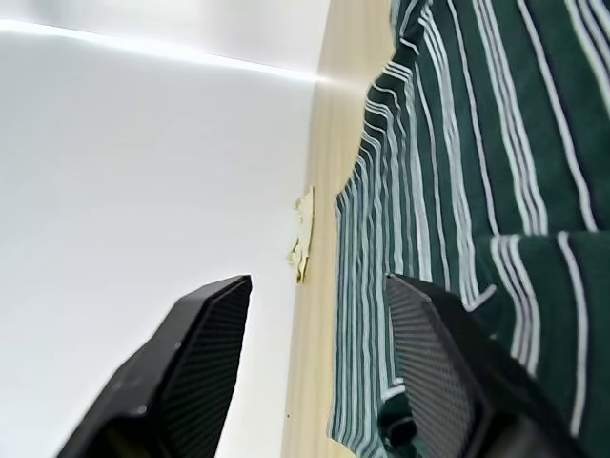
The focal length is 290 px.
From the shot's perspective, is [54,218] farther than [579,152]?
Yes

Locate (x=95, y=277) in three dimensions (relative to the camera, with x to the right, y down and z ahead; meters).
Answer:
(-0.450, 0.063, 0.609)

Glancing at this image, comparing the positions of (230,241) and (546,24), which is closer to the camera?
(546,24)

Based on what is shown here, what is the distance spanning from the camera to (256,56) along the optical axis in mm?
833

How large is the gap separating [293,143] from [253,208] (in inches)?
8.75

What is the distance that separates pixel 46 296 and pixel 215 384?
0.717 meters

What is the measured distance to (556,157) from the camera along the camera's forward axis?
0.319 ft

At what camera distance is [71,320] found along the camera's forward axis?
1.879 ft

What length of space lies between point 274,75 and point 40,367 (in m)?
0.890

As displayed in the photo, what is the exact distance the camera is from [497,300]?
4.47 inches

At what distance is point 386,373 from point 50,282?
0.688 metres

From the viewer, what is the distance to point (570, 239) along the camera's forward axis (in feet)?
0.293

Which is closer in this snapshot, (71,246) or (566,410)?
(566,410)

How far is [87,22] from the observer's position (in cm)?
77.3

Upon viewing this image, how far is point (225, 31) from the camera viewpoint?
0.781 meters

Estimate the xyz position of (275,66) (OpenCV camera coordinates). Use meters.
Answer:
(-0.099, -0.533, 0.853)

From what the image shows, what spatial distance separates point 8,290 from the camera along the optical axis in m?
0.565
